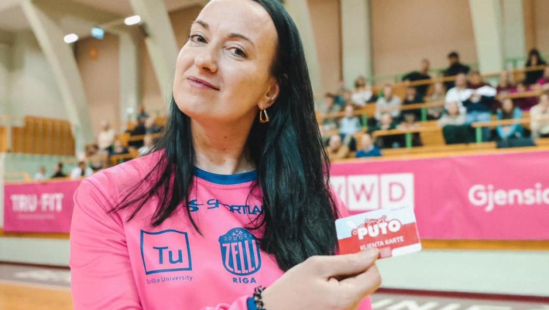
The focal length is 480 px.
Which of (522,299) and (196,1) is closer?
(522,299)

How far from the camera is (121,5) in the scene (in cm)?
1191

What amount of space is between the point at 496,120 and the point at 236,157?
5.83 meters

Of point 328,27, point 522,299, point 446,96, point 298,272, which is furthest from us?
point 328,27

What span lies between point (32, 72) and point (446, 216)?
13206 mm

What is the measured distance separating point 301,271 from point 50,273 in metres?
6.97

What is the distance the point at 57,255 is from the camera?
7398 millimetres

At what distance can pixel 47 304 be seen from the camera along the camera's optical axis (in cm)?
457

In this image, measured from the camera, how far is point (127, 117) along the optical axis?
13.9m

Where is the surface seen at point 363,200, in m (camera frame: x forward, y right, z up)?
(4.88, 0.90, -0.46)

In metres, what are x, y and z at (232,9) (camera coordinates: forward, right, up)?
(1.05, -0.09, 0.32)

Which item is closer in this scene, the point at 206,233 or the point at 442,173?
the point at 206,233

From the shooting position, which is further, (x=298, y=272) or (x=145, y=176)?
(x=145, y=176)

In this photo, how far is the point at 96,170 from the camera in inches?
360

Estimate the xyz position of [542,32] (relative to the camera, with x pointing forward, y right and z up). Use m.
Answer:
(8.88, 4.93, 2.26)

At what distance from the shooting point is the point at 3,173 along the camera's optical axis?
10.1 metres

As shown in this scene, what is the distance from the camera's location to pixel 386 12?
10.5 meters

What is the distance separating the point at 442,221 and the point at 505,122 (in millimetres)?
1625

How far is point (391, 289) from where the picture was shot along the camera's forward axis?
4988 mm

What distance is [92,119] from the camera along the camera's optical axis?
595 inches

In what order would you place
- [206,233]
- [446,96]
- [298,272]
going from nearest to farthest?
[298,272], [206,233], [446,96]

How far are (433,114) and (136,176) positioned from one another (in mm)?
6899

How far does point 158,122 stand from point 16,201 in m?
3.33
